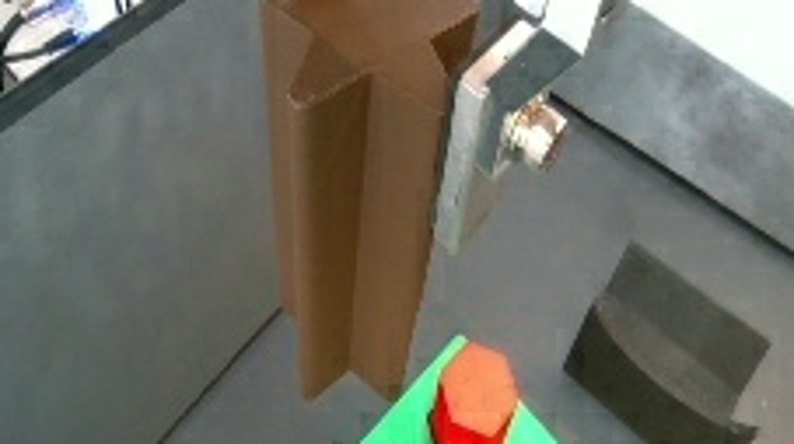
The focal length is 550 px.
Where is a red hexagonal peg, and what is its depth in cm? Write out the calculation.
Pixel: (470, 417)
Opposite edges: (440, 398), (509, 423)
Size in the image = sqrt((509 - 440)^2 + (423 - 398)^2) = 73 px
Actual size ≈ 4.4 cm
Depth = focal length * actual size / size in the image = 550 * 4.4 / 73 = 33.2 cm
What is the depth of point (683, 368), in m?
0.46
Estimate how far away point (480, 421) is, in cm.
33.9
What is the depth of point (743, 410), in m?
0.45
